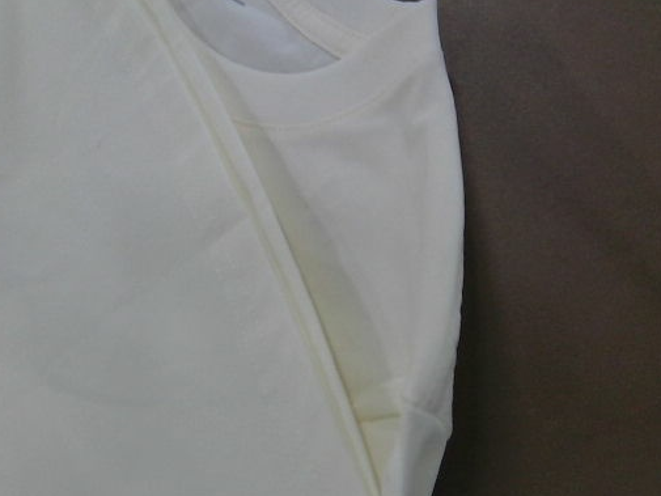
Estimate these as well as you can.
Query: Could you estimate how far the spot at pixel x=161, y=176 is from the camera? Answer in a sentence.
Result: The spot at pixel x=161, y=176 is at a depth of 24.9 cm.
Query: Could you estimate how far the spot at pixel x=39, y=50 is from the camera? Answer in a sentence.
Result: The spot at pixel x=39, y=50 is at a depth of 27.2 cm.
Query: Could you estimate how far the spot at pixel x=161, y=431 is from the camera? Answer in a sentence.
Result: The spot at pixel x=161, y=431 is at a depth of 23.3 cm.
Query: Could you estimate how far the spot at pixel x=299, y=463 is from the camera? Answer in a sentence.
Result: The spot at pixel x=299, y=463 is at a depth of 21.5 cm.
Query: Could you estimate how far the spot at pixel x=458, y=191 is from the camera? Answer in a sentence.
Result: The spot at pixel x=458, y=191 is at a depth of 21.5 cm.
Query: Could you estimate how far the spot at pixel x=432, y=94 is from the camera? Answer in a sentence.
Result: The spot at pixel x=432, y=94 is at a depth of 22.4 cm.
